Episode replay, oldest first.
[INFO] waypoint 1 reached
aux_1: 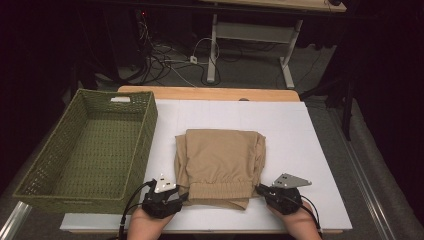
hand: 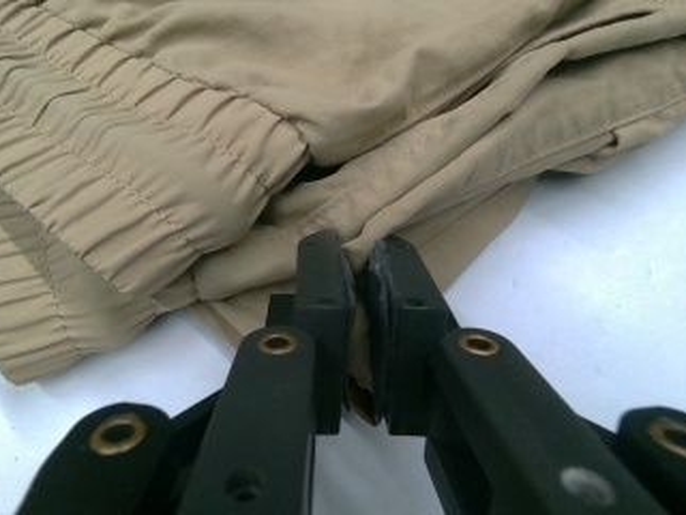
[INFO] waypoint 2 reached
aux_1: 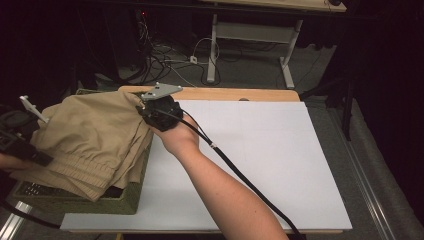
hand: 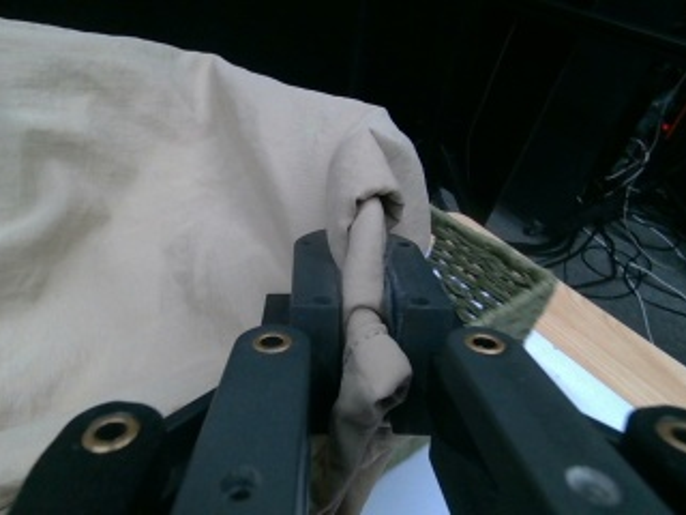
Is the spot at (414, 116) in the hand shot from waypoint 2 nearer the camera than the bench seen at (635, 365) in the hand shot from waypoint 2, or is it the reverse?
bench seen at (635, 365) in the hand shot from waypoint 2
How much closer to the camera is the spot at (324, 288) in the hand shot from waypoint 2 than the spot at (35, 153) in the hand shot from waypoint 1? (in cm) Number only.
2.1
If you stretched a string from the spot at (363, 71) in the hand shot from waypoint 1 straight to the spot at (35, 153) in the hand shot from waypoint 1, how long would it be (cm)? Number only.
8.2
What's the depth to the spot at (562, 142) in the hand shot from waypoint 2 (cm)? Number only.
132.0
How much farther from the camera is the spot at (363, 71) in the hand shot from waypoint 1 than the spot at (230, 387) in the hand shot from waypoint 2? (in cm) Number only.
5.4
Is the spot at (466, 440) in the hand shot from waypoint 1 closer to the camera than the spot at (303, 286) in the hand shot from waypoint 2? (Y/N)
Y.
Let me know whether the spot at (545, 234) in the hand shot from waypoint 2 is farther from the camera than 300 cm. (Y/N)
N.
